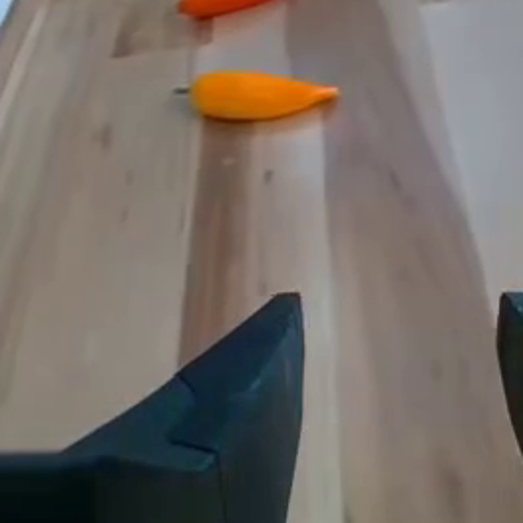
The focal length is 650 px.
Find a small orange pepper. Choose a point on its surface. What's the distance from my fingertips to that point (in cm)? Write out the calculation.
Where the fingertips would meet: pixel (413, 319), depth ≈ 10.9 cm
Small orange pepper: pixel (231, 96), depth ≈ 23.3 cm
Ahead = object depth - fingertip depth = 23.3 - 10.9 = 12.4 cm
Right of the fingertips ≈ -5.4 cm
Down from the fingertips ≈ -5.9 cm
Straight-line distance = sqrt(ahead^2 + right^2 + down^2) = sqrt(12.4^2 + (-5.4)^2 + (-5.9)^2) = 14.8 cm
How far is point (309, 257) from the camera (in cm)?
19.5
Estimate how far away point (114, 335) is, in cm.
18.5
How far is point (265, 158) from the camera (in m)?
0.225
